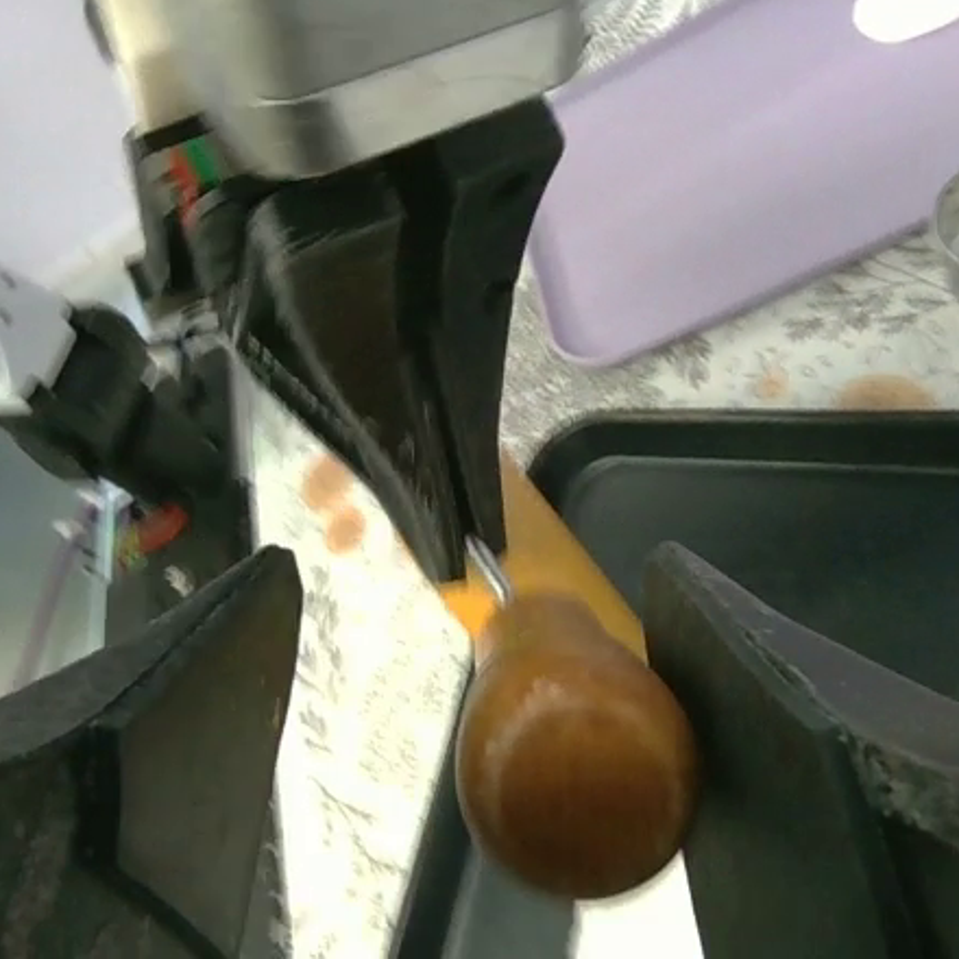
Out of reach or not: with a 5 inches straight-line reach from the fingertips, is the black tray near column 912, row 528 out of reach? yes
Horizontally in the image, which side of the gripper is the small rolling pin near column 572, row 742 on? right
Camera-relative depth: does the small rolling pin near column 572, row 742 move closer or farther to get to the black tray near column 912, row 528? farther
